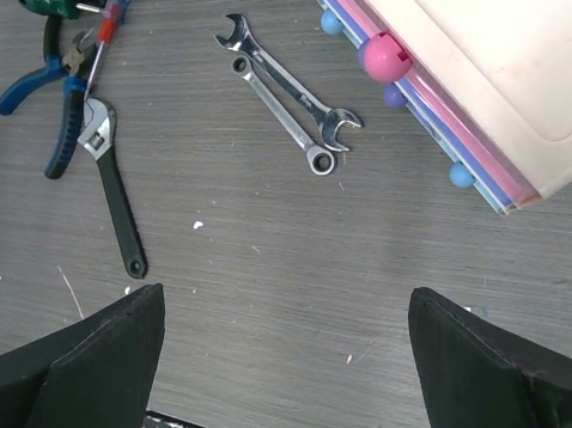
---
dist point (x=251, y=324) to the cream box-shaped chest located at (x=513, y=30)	34.2 centimeters
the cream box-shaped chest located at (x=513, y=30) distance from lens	13.3 centimeters
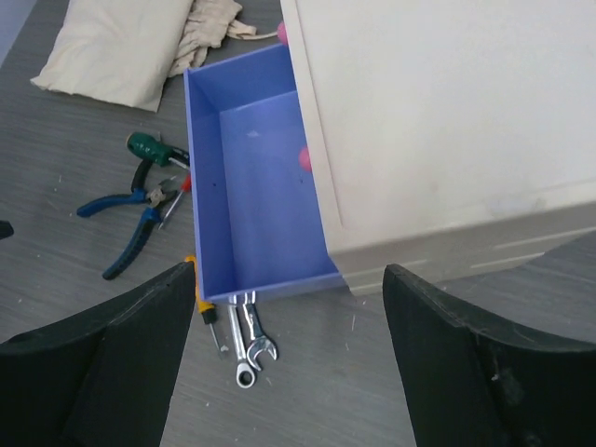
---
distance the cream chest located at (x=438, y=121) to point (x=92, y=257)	47.8 centimeters
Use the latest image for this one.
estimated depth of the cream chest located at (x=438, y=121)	19.3 centimeters
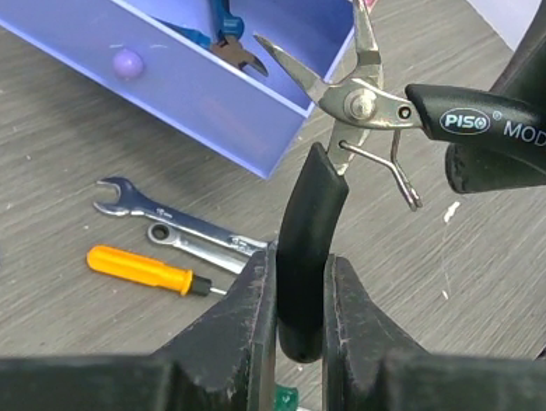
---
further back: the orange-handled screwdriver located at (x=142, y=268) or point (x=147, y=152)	point (x=147, y=152)
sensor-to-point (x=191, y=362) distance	7.8 centimeters
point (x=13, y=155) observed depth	41.7 centimeters
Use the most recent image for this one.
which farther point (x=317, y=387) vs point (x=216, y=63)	point (x=317, y=387)
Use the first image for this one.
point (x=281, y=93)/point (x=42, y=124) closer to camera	point (x=281, y=93)
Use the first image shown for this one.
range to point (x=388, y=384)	37.6 centimeters
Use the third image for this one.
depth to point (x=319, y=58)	44.1 centimeters
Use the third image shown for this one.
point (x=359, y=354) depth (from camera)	8.2 centimeters
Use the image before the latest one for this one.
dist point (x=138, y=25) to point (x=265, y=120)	31.2 centimeters
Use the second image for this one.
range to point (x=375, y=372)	38.4 centimeters
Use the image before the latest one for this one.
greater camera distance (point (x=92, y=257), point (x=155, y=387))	point (x=92, y=257)
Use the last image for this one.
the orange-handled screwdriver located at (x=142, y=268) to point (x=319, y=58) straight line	21.4 centimeters
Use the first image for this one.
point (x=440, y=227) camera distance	36.5 centimeters
